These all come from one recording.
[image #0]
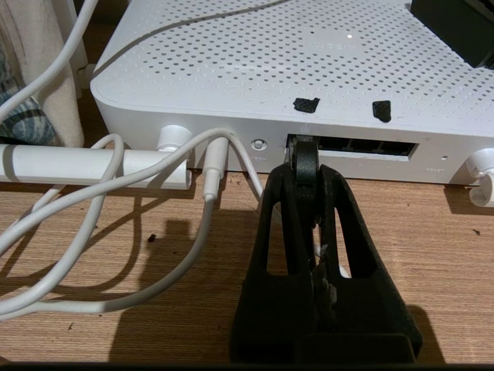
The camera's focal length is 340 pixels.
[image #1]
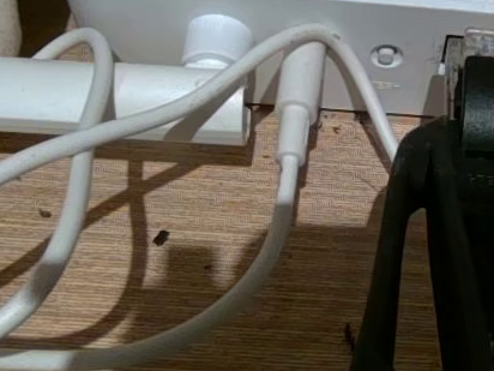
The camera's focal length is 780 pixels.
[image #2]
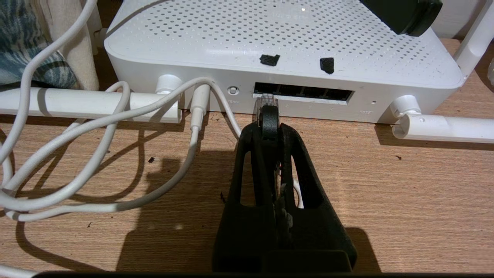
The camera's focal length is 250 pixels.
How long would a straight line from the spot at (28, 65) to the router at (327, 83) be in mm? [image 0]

around 115 mm

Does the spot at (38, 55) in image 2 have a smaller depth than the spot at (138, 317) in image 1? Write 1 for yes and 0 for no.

1

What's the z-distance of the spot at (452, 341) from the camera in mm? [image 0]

around 114 mm

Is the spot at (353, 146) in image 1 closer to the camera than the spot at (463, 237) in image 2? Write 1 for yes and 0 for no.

0

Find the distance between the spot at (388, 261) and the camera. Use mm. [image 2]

around 116 mm

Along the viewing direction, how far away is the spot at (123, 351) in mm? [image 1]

around 132 mm

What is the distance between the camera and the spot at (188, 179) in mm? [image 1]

around 169 mm

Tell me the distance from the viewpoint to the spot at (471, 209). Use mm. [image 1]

around 113 mm

